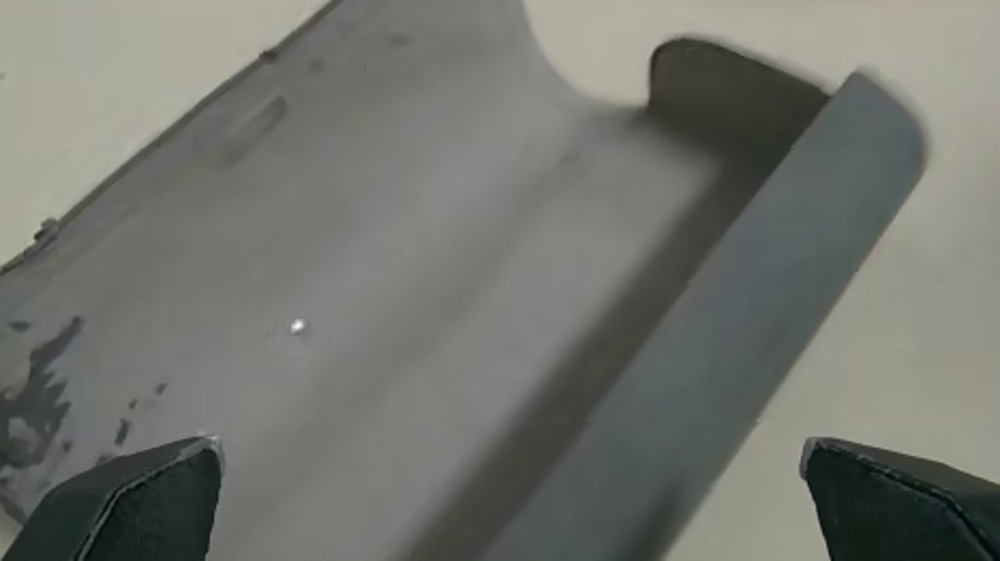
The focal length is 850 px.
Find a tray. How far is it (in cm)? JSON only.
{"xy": [392, 347], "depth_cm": 16.4}
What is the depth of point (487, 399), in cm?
15.6
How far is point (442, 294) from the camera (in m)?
0.169
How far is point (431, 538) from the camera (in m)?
0.143
